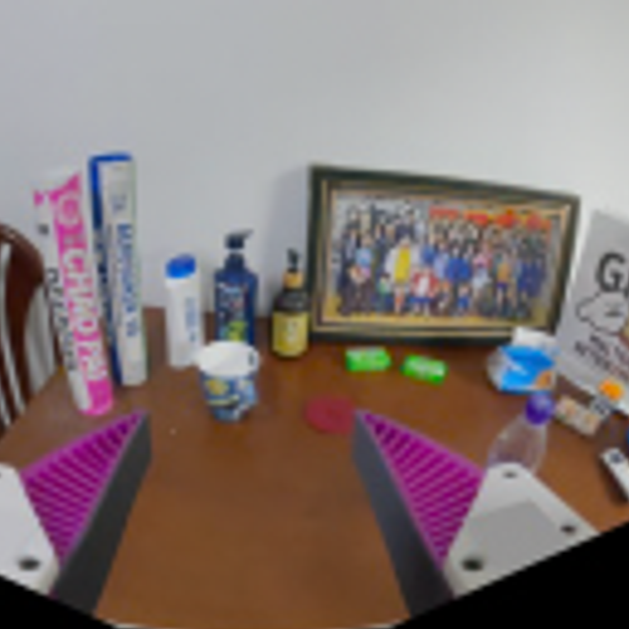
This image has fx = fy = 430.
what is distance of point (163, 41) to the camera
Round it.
About 26 in from the camera.
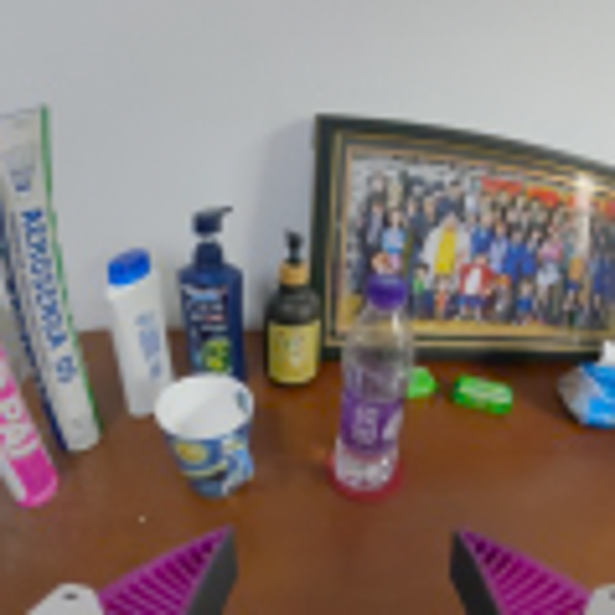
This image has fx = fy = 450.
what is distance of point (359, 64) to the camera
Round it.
About 22 in from the camera.
